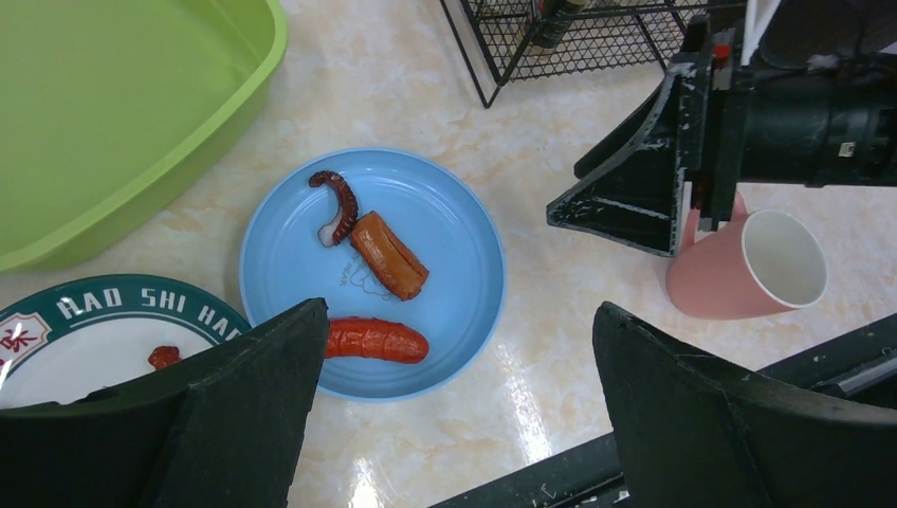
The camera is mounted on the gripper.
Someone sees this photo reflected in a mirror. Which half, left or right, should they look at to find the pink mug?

Left.

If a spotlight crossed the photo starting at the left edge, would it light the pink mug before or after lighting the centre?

After.

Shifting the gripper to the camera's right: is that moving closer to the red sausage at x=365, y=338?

No.

